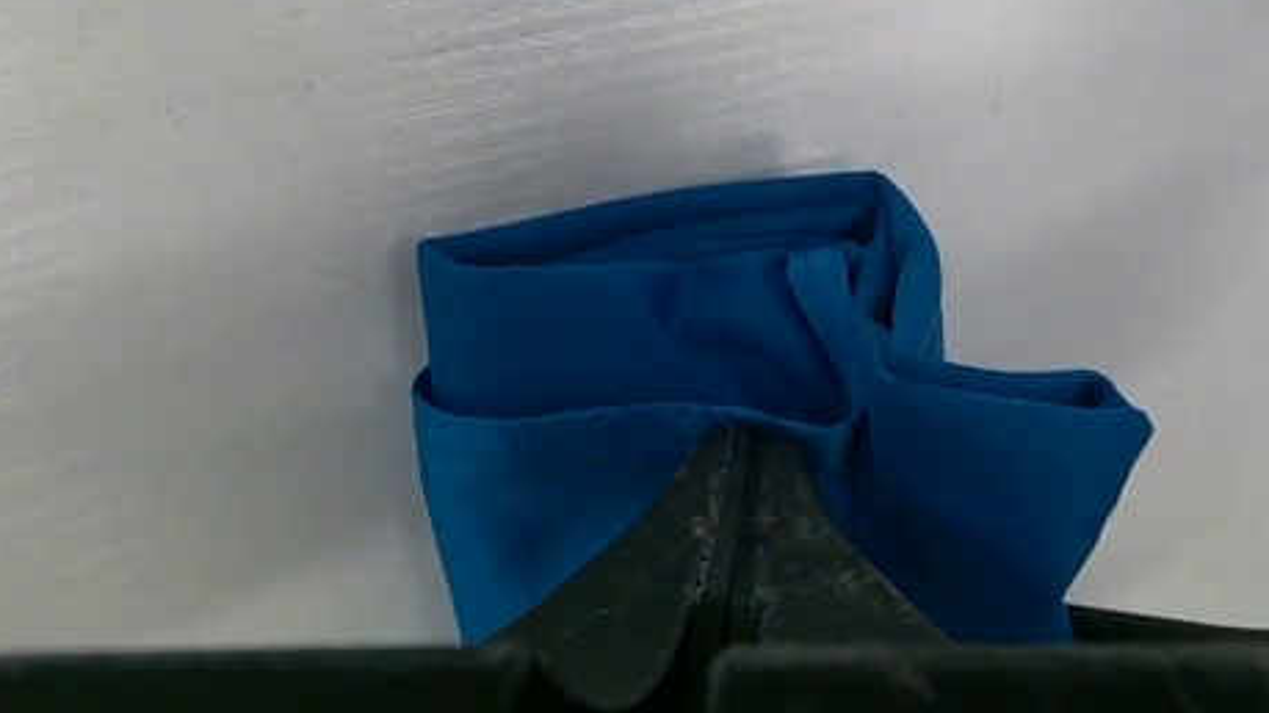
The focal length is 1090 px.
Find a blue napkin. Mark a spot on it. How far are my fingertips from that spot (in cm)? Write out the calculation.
Where the fingertips would meet: pixel (750, 451), depth ≈ 14.9 cm
Blue napkin: pixel (604, 333), depth ≈ 15.0 cm
Ahead = object depth - fingertip depth = 15.0 - 14.9 = 0.1 cm
Right of the fingertips ≈ -2.0 cm
Down from the fingertips ≈ -1.6 cm
Distance = √(ahead² + right² + down²) = √(0.1² + (-2.0)² + (-1.6)²) = 2.6 cm
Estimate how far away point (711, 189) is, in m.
0.163
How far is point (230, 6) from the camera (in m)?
0.130
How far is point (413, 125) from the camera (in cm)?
14.5
